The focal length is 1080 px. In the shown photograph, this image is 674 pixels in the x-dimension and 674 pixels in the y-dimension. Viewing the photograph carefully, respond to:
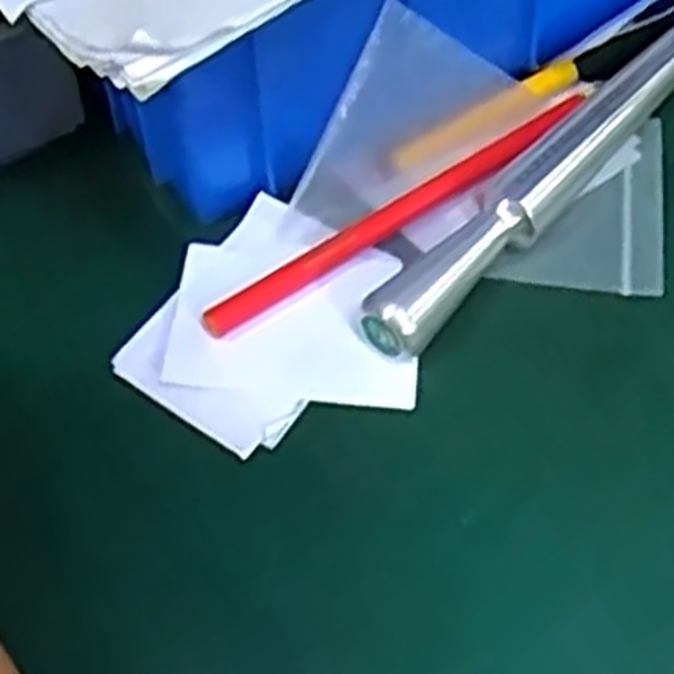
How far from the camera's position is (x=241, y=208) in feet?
1.16

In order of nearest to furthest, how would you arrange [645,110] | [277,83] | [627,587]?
[627,587] < [277,83] < [645,110]

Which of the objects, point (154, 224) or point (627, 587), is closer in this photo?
point (627, 587)

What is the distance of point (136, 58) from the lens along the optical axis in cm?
26.7

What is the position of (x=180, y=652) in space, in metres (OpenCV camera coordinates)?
(-0.040, 0.081, 0.282)

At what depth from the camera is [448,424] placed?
0.31 m

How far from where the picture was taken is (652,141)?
36.9 cm

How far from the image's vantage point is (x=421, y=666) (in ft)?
0.90

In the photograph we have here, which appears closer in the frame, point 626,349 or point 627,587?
point 627,587

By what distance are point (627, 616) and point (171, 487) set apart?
13.0 cm

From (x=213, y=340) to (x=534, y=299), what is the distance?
0.10 meters

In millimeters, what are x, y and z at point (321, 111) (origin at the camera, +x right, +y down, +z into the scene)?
(-5, -70, 335)

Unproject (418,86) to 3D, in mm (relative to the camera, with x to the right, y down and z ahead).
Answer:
(26, -81, 348)

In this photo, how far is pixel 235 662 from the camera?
27.7 centimetres

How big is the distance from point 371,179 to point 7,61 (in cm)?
12.0

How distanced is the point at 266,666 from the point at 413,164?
173mm

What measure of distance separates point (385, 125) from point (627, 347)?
0.10 m

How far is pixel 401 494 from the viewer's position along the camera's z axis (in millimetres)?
299

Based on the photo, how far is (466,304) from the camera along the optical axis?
0.34 metres

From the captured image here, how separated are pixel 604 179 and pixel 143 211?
153mm

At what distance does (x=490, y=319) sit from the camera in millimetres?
334

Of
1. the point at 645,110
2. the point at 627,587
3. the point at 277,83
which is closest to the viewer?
the point at 627,587

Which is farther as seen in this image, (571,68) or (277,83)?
(571,68)
